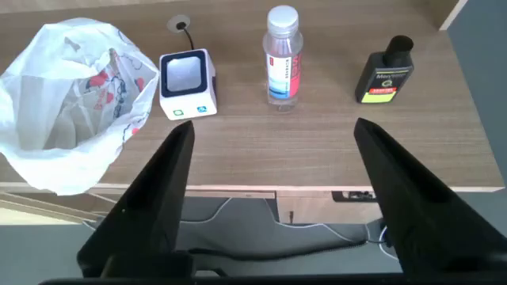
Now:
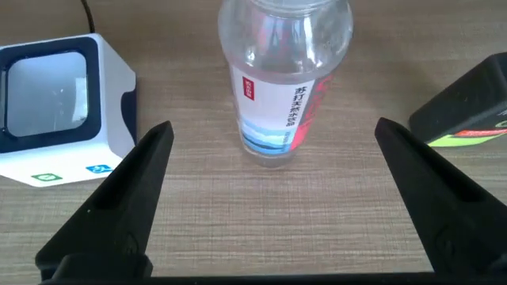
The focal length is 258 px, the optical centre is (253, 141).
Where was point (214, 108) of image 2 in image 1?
[254, 86]
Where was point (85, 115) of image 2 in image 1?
[200, 82]
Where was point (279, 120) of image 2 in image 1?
[282, 75]
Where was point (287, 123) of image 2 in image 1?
[285, 76]
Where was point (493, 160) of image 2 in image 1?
[399, 110]
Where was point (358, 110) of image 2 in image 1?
[329, 86]
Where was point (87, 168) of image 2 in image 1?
[197, 108]
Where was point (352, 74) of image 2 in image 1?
[326, 69]
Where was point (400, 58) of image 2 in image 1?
[354, 61]
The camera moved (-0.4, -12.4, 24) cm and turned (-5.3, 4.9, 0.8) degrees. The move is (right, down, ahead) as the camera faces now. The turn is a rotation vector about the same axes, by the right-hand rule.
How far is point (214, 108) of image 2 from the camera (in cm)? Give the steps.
Same point in image 1: (254, 86)
Lens distortion: small
With the camera's turn undone = (254, 86) rotated by (5.3, -4.9, -0.8) degrees = (231, 60)
Disparity in y = 60 - 108 = -48 px
Pixels from centre = 60 - 141 = -81 px
Depth = (focal length * move down - pixels from centre * move ahead) / disparity = (258 * (-12.4) - (-81) * 24) / (-48) = (-3199.2 - (-1944)) / (-48) = -1255.2 / (-48) = 26.2 cm
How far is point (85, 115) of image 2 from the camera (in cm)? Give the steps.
Same point in image 1: (200, 82)
Lens distortion: small
With the camera's turn undone = (200, 82) rotated by (5.3, -4.9, -0.8) degrees = (174, 56)
Disparity in x = 174 - 85 = 89 px
Pixels from centre = 174 - 253 = -79 px
Depth = (focal length * move right - pixels from centre * move ahead) / disparity = (258 * (-0.4) - (-79) * 24) / 89 = (-103.2 - (-1896)) / 89 = 1792.8 / 89 = 20.1 cm
